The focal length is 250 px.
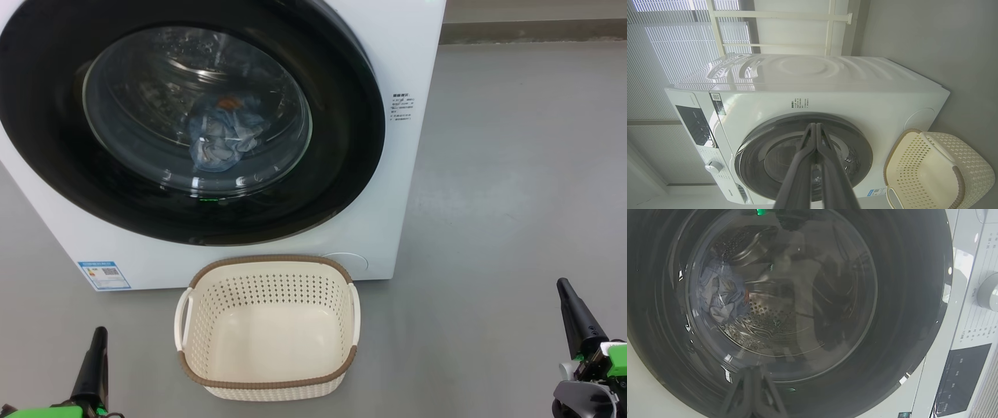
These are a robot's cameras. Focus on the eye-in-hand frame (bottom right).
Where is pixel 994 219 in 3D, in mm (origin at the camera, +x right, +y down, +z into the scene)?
(238, -123, 390)

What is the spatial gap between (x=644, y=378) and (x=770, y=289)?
296 millimetres

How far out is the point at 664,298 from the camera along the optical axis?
34.9 centimetres

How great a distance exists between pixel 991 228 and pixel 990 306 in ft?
0.353

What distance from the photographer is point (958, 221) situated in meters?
0.383

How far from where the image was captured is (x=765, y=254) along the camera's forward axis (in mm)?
404

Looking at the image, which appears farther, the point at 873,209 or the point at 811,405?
the point at 811,405

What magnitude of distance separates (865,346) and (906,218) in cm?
18.5

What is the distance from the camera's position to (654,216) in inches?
11.97

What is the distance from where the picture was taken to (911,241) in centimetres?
35.6

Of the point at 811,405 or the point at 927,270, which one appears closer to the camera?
the point at 927,270

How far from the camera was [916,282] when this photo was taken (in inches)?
14.69

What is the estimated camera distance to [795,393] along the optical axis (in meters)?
0.435

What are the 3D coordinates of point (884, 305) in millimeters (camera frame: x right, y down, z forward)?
(103, -10, 399)

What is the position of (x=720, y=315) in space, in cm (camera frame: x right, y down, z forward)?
(-17.2, 0.4, 44.8)

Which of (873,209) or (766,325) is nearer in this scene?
(873,209)

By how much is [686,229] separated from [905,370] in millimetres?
382

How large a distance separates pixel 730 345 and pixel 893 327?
0.903 feet

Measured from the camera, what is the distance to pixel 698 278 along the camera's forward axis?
1.310 feet

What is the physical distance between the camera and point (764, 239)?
38.9 centimetres

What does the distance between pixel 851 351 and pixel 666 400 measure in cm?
36.6
